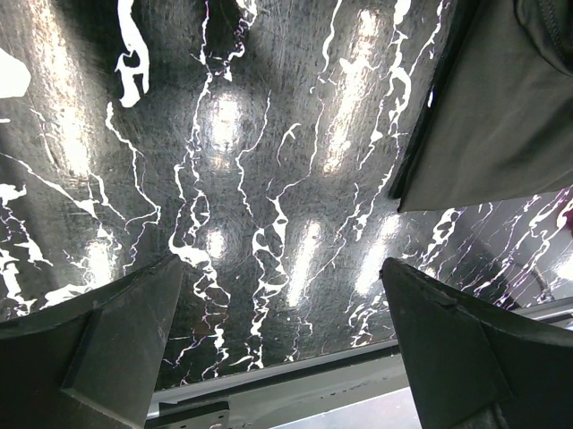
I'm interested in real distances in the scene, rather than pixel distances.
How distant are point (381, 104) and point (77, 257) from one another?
0.200 m

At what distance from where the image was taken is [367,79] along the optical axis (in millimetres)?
192

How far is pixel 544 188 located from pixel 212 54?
0.897ft

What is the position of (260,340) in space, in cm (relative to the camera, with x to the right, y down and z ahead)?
(-2.5, 11.5, 32.8)

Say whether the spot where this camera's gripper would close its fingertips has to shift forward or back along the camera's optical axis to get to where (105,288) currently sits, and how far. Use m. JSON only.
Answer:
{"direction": "back", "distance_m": 0.048}

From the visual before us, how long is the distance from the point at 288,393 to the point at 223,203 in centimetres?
30.6

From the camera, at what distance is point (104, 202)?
0.187 metres

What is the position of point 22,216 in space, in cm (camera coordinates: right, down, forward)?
(-13.5, -0.1, 17.6)

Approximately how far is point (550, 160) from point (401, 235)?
11.8 cm

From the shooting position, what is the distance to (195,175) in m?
0.195

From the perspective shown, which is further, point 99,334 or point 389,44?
point 389,44

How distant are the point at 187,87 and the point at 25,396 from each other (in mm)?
139

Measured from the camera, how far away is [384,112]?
20.9cm

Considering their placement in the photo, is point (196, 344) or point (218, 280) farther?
point (196, 344)

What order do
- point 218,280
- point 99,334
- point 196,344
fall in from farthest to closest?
point 196,344 > point 218,280 > point 99,334

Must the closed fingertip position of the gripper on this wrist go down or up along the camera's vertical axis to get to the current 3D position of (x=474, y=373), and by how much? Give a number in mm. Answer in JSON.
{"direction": "down", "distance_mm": 17}

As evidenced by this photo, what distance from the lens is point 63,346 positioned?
0.224 ft

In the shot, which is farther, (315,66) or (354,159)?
(354,159)

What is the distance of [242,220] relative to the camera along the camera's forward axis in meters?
0.226

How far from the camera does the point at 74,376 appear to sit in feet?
0.237

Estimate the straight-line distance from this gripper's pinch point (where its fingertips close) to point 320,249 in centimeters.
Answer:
12.5

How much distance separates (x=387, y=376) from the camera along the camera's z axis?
0.494 m

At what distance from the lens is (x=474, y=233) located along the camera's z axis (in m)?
0.332

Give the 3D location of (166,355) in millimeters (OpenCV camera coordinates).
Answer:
(-102, 116, 293)

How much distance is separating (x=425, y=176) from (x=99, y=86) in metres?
0.198

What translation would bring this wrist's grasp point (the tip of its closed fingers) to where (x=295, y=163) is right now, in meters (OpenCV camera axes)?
(0.006, -0.052, 0.062)

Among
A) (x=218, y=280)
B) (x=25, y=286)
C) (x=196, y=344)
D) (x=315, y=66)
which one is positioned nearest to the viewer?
(x=315, y=66)
